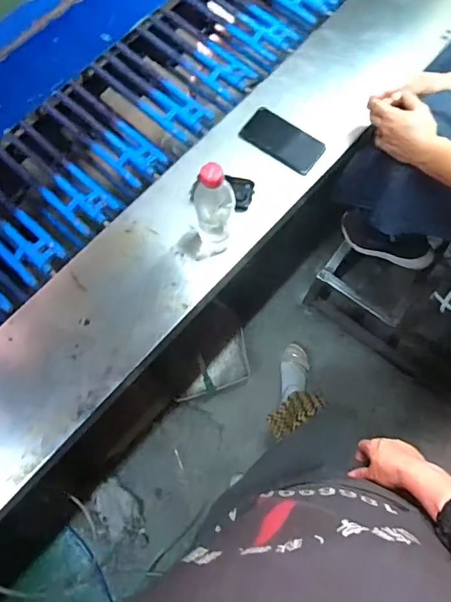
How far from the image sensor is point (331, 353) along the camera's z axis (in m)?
1.372

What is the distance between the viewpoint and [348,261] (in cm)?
134.2

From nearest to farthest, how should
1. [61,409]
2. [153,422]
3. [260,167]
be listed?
[61,409] → [260,167] → [153,422]

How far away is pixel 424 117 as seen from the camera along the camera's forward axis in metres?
0.730

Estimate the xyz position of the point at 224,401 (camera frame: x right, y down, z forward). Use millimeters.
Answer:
(-3, 316, 1387)

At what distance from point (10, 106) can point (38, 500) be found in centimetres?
102.9

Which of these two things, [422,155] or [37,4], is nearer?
[37,4]

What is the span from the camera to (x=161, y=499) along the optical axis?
1.311 meters

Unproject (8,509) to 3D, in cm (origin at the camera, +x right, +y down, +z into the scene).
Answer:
(-33.8, 32.4, 68.4)

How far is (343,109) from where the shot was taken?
87.9cm

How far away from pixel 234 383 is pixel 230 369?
0.046 m

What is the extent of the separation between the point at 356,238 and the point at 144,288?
27.86 inches

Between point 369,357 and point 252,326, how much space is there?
0.375 metres

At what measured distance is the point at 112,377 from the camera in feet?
2.359

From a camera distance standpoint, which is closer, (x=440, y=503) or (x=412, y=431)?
(x=440, y=503)

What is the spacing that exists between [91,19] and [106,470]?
114.3cm

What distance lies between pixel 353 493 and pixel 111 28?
59.0cm

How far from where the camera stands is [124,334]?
736 millimetres

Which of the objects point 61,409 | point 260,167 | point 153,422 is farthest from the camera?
point 153,422

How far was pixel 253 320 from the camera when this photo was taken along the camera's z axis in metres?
1.452

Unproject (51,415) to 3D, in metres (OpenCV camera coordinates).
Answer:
(-0.282, 0.185, 0.712)

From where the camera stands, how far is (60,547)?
1.267 m

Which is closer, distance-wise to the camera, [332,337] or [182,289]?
[182,289]
